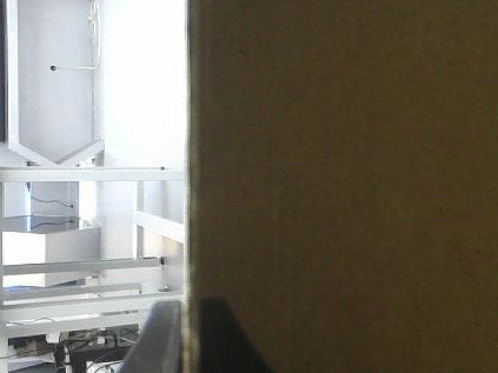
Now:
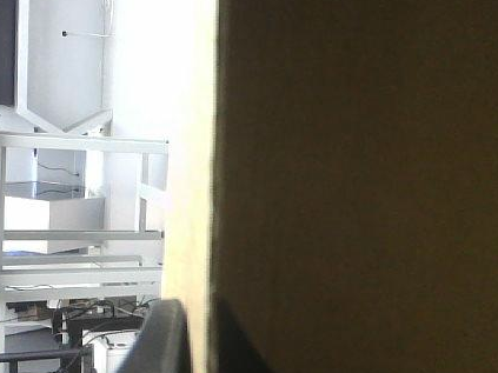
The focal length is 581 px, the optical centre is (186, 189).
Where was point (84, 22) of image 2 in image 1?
[72, 56]
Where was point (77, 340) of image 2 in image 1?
out of view
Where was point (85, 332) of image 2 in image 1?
[89, 363]
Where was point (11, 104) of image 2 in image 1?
[2, 140]
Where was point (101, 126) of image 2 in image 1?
[94, 156]
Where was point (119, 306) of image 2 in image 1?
[121, 335]
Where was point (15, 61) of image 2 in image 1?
[6, 97]
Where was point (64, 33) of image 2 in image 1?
[52, 68]
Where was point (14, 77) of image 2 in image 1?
[5, 112]
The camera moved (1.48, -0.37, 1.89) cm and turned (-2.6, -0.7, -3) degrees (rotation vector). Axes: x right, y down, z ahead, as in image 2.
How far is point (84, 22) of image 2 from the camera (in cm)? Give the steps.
Match in image 1: (72, 56)
Lens distortion: small
With the camera's turn undone = (72, 56) rotated by (2.6, 0.7, 3) degrees = (86, 23)
Disparity in x = 86 - 84 = 2 px, too small to triangulate
Depth by eye ≈ 539.5 cm
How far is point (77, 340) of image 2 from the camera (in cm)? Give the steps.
Match in image 1: out of view, so can't triangulate
Depth by eye ≈ 250.5 cm
